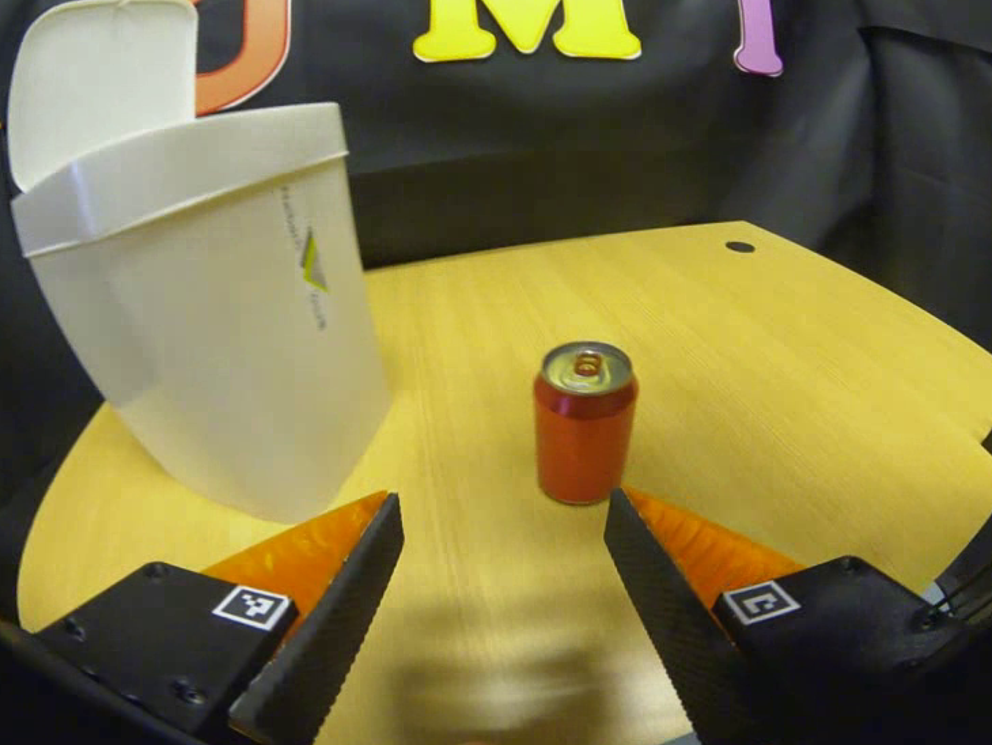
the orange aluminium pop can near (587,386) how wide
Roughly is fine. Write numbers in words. five centimetres
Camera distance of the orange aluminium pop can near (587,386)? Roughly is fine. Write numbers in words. twenty-three centimetres
